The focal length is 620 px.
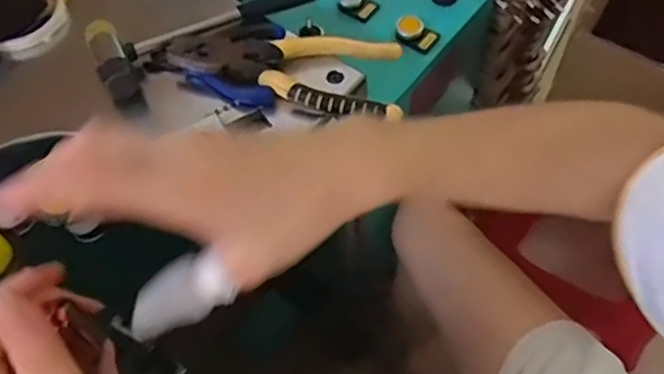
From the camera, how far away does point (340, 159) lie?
29.4cm

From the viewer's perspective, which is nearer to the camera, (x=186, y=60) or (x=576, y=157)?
(x=576, y=157)

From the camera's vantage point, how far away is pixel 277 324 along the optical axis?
3.255 ft

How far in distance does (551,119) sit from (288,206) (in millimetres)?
176

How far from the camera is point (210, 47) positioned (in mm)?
530

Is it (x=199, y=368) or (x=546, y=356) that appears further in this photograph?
(x=199, y=368)

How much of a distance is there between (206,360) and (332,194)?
72.8 cm

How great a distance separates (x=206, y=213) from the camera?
0.28 meters

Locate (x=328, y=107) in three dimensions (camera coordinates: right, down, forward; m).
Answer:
(-0.003, -0.065, 0.507)

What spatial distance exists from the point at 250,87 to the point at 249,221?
24.8 centimetres

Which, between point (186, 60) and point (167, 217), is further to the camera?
point (186, 60)

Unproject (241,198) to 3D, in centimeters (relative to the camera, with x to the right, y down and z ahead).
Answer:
(-4.2, 0.5, 28.6)

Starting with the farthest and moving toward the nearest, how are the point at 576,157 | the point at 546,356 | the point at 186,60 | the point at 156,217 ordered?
the point at 546,356, the point at 186,60, the point at 576,157, the point at 156,217

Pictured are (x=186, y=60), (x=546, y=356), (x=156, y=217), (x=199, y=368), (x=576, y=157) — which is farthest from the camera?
(x=199, y=368)

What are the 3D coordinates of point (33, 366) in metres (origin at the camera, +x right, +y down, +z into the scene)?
(-0.133, 0.080, 0.275)

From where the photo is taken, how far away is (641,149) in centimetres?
35.8

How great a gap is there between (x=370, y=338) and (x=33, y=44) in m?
0.74

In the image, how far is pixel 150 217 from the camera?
274 millimetres

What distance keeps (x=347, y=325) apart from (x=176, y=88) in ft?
2.03

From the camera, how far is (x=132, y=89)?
1.731 ft

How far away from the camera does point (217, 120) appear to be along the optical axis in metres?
0.51

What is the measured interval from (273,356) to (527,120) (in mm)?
760

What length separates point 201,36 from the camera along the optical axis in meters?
0.53
